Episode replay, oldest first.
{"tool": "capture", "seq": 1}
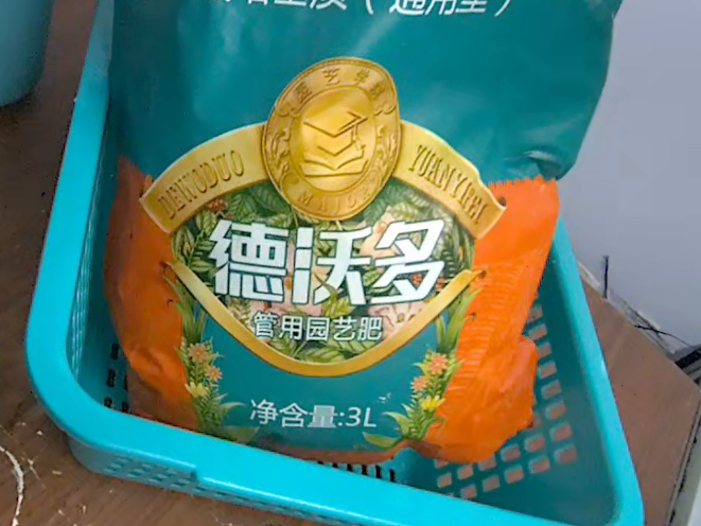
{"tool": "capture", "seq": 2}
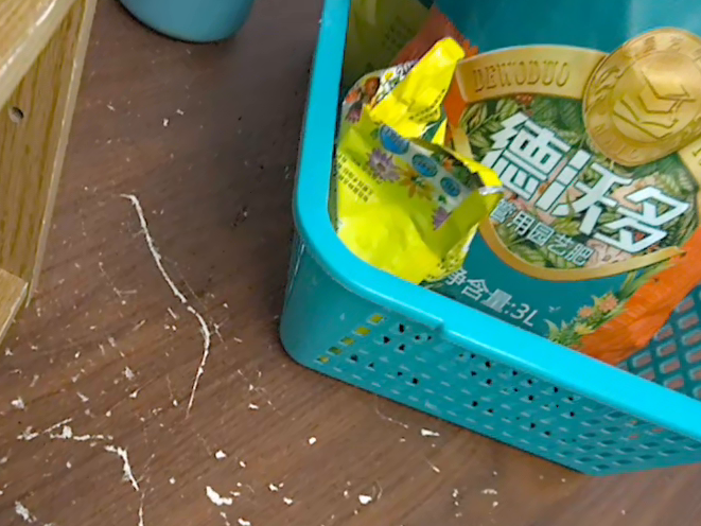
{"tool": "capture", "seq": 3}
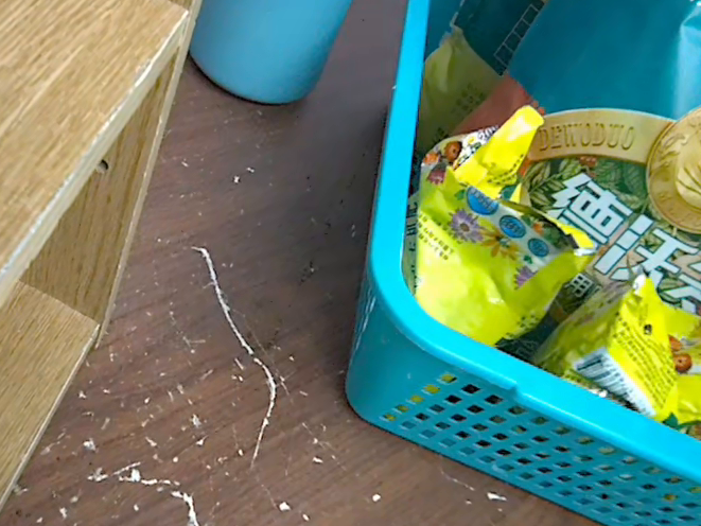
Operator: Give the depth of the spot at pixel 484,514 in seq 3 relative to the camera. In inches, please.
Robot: Looks like 15 inches.
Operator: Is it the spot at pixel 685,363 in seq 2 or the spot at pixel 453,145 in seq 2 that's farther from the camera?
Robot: The spot at pixel 685,363 in seq 2 is the more distant one.
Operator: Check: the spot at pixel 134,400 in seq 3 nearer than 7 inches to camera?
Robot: No
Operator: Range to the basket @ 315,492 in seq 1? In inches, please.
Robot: Approximately 10 inches.
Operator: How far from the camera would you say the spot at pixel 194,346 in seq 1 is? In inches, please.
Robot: Its depth is about 11 inches.
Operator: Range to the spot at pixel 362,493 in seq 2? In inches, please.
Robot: About 14 inches from the camera.
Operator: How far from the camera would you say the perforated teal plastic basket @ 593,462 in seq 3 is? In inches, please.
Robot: That's 14 inches.
